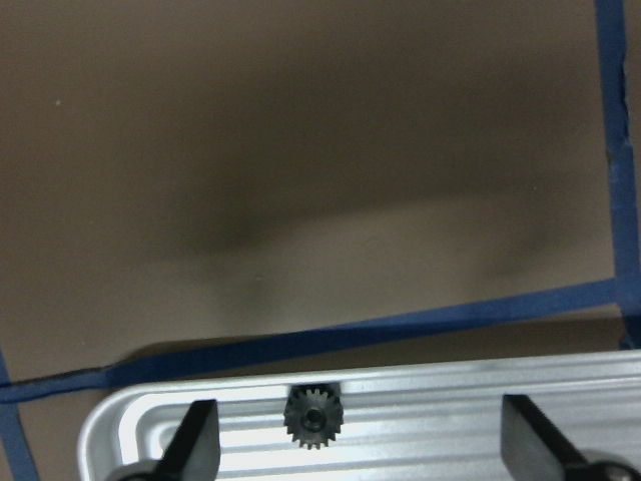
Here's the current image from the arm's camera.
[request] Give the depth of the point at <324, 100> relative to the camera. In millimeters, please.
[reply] Depth: 164 mm.
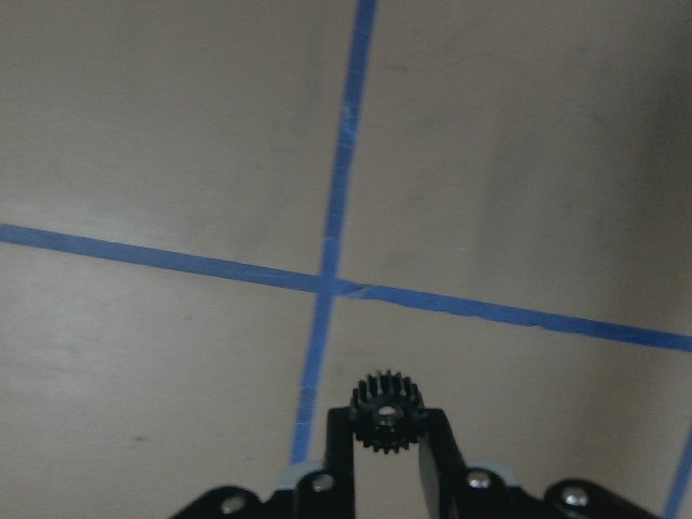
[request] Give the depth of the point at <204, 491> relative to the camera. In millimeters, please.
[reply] Depth: 309 mm.
